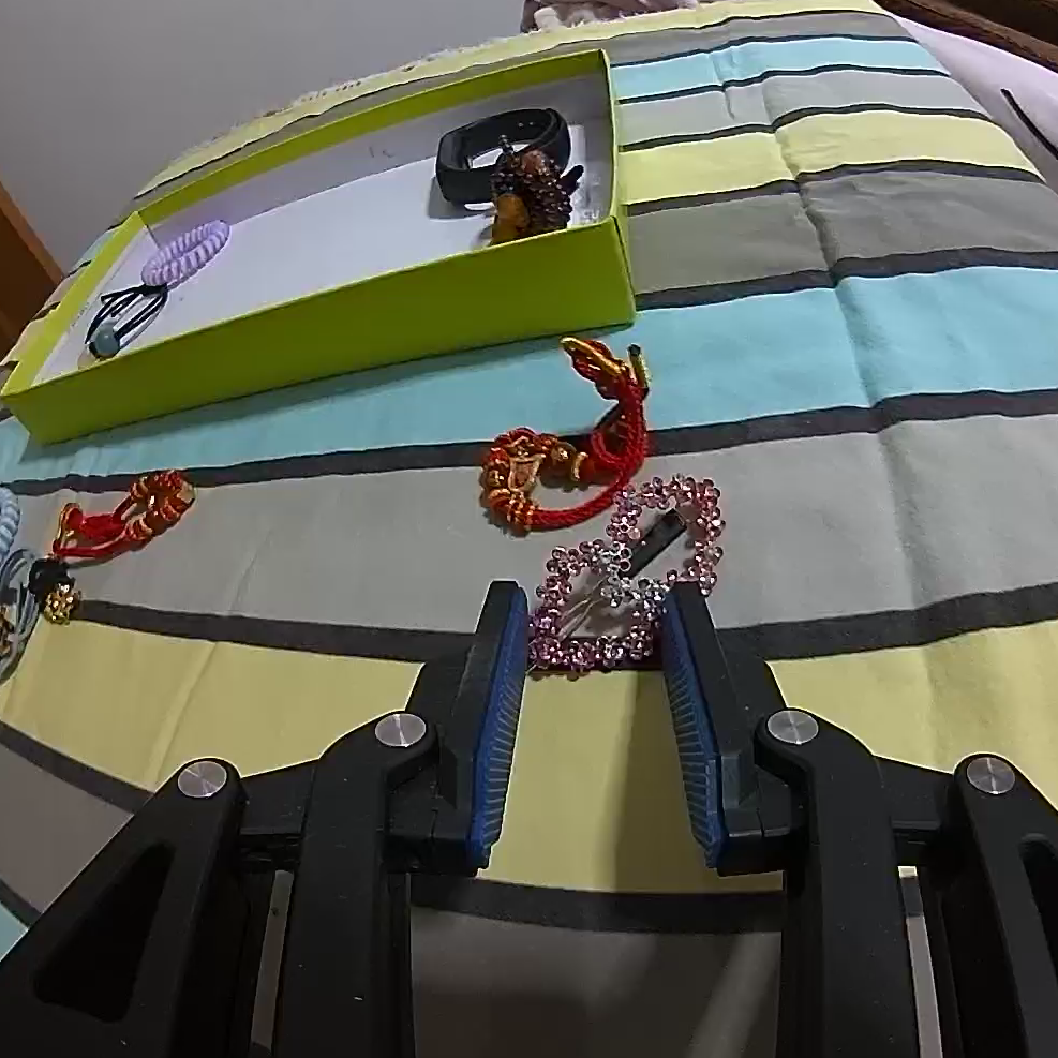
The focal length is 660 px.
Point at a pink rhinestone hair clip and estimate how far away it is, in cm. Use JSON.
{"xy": [607, 562], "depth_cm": 13.7}
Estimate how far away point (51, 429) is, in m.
0.220
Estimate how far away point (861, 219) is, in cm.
18.6
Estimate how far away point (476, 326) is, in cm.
18.2
